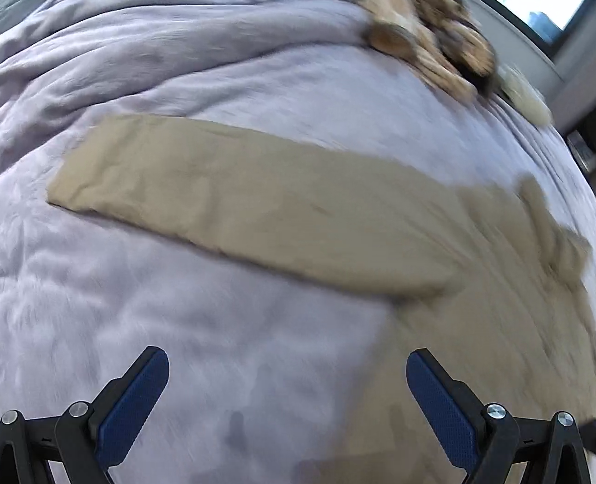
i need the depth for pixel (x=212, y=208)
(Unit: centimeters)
22.2

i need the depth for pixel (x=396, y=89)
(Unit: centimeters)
42.0

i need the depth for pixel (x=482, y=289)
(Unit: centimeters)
23.4

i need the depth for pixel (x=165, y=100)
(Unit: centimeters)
26.8

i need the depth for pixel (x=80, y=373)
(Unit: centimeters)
14.2

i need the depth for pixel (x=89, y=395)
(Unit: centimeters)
13.7

